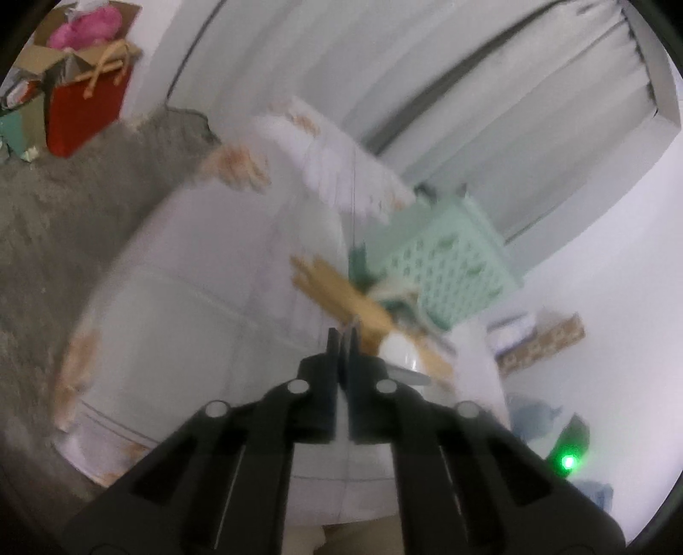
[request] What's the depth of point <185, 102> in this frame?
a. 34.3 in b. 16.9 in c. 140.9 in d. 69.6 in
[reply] a
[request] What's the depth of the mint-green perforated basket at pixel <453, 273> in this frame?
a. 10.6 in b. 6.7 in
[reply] a
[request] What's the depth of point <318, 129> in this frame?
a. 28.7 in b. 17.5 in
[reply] b
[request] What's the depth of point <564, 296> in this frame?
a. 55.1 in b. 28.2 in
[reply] a
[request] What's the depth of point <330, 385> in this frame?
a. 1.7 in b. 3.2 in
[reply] b
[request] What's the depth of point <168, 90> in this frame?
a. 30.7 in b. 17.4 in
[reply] a
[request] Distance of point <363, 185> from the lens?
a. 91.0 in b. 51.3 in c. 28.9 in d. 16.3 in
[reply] d
